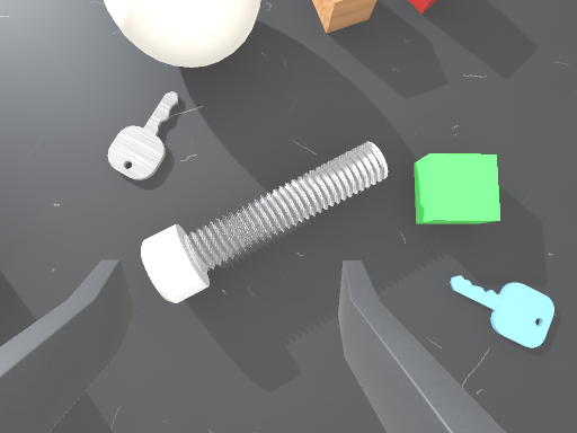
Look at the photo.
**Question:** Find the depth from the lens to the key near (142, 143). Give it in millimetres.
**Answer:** Depth: 186 mm.

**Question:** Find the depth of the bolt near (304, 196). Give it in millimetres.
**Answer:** Depth: 168 mm.

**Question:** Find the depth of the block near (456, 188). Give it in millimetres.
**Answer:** Depth: 177 mm.

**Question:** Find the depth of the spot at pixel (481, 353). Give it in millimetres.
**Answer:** Depth: 189 mm.

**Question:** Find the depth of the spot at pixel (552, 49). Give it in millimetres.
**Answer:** Depth: 209 mm.

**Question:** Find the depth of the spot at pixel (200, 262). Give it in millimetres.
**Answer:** Depth: 164 mm.

